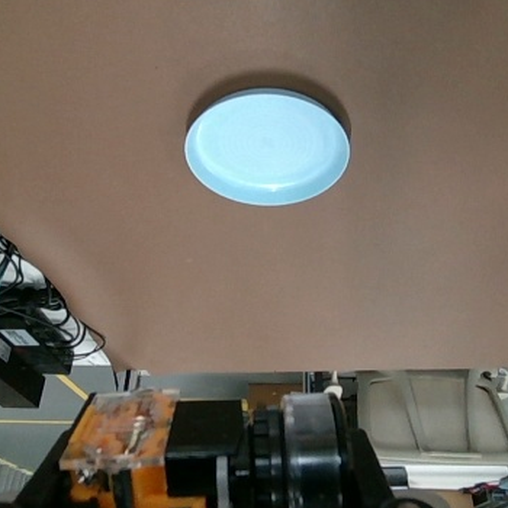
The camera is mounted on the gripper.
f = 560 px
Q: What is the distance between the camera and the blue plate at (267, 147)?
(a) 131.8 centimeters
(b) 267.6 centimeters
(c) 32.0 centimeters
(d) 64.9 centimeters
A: d
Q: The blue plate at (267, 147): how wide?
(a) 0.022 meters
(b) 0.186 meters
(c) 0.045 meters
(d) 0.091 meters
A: b
